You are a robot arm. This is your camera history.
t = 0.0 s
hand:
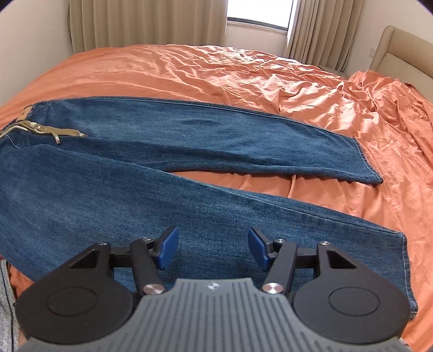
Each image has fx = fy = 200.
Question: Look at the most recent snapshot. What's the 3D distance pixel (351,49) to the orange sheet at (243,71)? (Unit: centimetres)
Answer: approx. 146.7 cm

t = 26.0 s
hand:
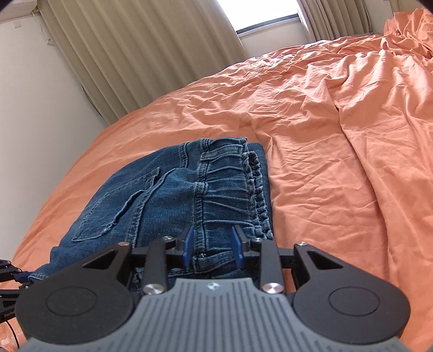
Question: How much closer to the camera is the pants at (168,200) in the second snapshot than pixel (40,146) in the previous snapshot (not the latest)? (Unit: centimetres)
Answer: 5.4 cm

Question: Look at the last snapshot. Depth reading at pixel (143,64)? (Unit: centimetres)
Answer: approx. 132.5 cm

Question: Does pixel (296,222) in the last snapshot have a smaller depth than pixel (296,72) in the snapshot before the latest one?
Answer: yep

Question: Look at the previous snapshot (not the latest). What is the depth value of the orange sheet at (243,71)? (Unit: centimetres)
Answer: approx. 68.8 cm

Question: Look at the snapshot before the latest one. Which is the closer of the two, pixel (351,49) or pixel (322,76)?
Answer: pixel (322,76)

